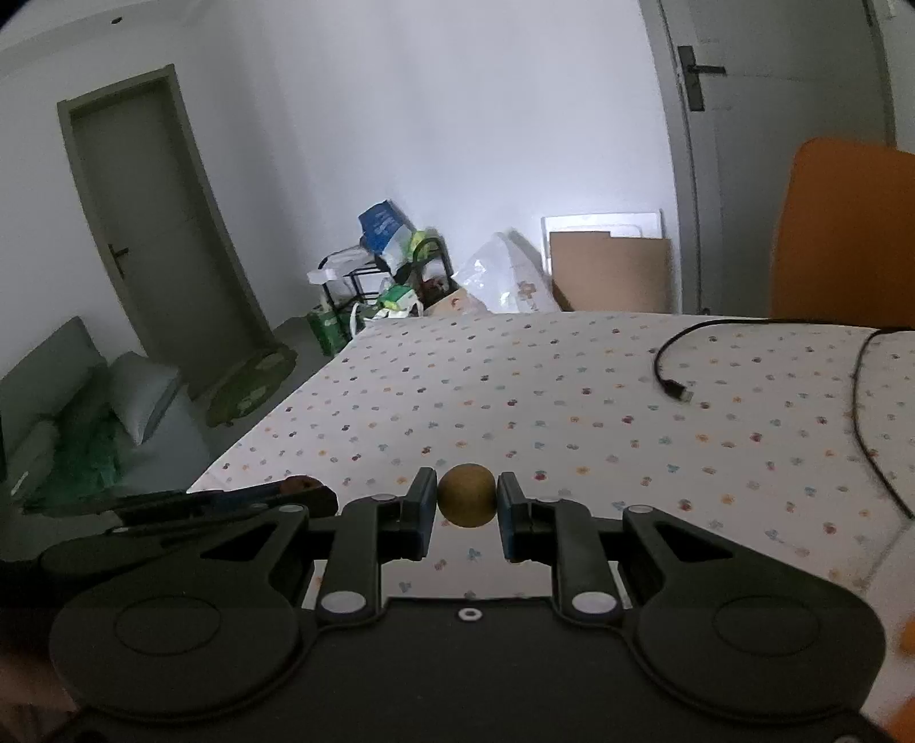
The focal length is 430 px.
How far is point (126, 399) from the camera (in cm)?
132.8
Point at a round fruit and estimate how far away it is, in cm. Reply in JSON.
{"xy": [467, 502], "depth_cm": 12.5}
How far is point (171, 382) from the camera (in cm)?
132.0
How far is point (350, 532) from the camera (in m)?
0.08
